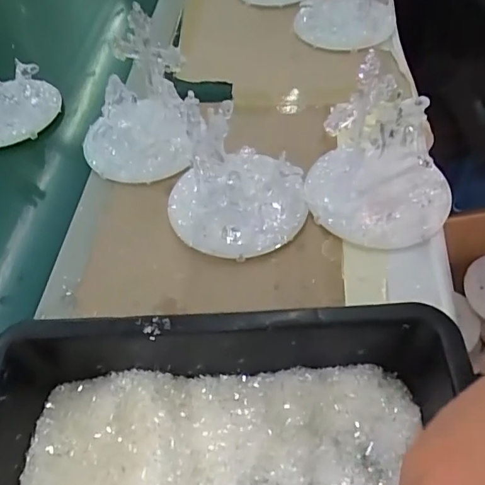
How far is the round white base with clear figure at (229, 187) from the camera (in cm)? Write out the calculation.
Edge pixels: (230, 101), (230, 259)
Actual size ~ 13.9 cm
Size in pixels = 259 - 101 = 158 px
Focal length ~ 480 px
Depth = focal length * actual size / size in pixels = 480 * 13.9 / 158 = 42.2 cm
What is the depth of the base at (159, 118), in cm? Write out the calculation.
Edge pixels: (149, 17), (101, 177)
Actual size ~ 16.5 cm
Size in pixels = sqrt((149 - 101)**2 + (177 - 17)**2) = 167 px
Depth = focal length * actual size / size in pixels = 480 * 16.5 / 167 = 47.4 cm
